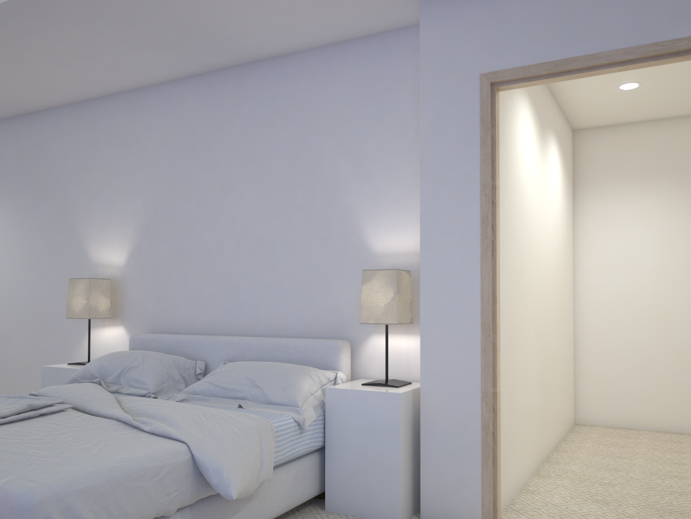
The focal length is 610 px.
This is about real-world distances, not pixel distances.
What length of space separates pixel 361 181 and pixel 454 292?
0.94 metres

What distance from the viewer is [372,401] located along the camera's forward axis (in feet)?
9.36

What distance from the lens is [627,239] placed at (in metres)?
5.04

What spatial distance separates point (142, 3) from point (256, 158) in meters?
1.05

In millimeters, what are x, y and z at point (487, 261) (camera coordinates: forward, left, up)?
(2757, -637, -9)

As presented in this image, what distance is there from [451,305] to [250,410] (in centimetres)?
107

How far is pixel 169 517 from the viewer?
2088 mm

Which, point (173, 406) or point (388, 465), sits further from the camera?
point (388, 465)

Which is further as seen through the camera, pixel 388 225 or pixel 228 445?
pixel 388 225

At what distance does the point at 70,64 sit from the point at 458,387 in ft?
10.1

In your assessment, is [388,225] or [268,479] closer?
[268,479]

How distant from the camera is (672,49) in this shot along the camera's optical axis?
2.47m

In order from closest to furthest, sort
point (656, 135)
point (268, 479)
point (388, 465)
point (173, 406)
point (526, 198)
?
point (268, 479), point (173, 406), point (388, 465), point (526, 198), point (656, 135)

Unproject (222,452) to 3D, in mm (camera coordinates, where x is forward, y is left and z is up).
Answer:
(2199, 449, -705)

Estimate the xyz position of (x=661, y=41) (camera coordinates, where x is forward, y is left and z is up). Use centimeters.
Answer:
(249, -126, 87)

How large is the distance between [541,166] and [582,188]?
1.46 meters

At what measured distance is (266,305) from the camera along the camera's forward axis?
3.68 metres

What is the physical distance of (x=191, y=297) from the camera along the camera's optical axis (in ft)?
13.0

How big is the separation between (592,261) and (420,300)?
2845 millimetres

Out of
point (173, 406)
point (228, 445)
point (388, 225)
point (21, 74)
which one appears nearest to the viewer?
point (228, 445)

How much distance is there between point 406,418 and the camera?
2835 mm

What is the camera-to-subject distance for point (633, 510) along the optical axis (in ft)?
9.68

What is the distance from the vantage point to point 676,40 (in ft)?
8.09
